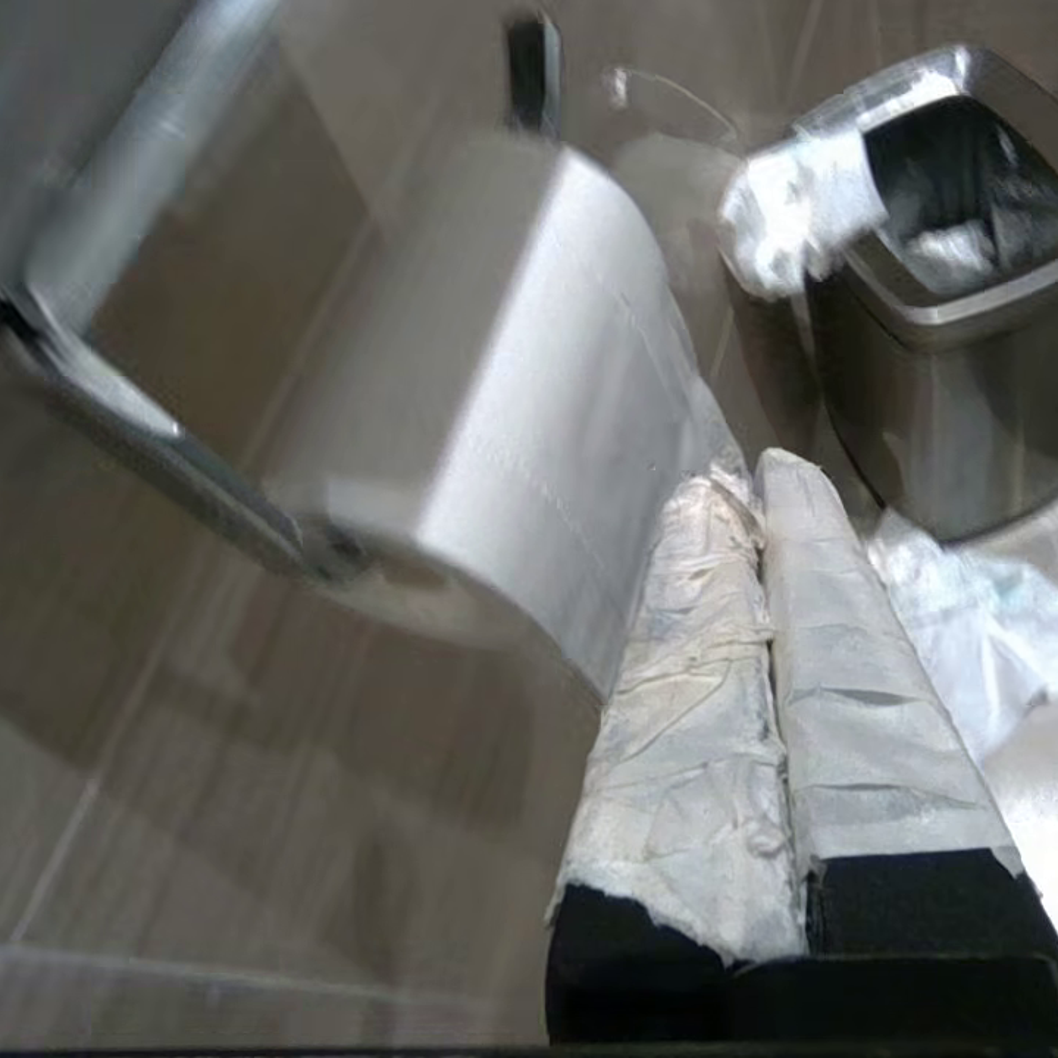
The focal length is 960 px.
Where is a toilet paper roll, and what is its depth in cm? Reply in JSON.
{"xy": [495, 443], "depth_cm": 19.7}
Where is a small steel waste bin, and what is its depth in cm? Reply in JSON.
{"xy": [966, 310], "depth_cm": 57.4}
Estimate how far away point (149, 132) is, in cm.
19.9
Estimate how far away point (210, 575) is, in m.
0.246
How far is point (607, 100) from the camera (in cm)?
45.0
